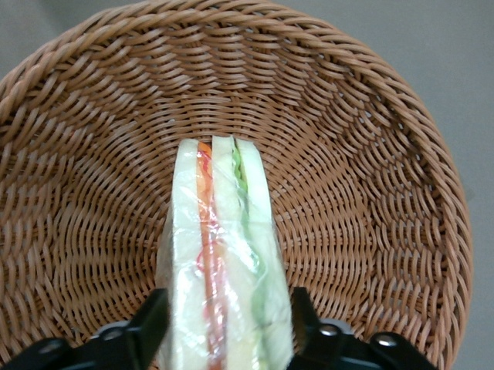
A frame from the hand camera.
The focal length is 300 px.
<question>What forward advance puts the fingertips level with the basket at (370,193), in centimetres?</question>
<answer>5.3 cm.</answer>
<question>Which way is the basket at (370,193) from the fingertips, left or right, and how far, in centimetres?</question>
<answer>Right: 9.7 cm.</answer>
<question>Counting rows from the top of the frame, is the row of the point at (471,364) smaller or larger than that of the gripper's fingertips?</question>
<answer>Larger.</answer>
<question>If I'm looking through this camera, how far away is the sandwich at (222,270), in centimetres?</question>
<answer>12.6 cm.</answer>
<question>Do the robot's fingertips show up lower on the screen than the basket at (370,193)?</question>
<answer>Yes.</answer>
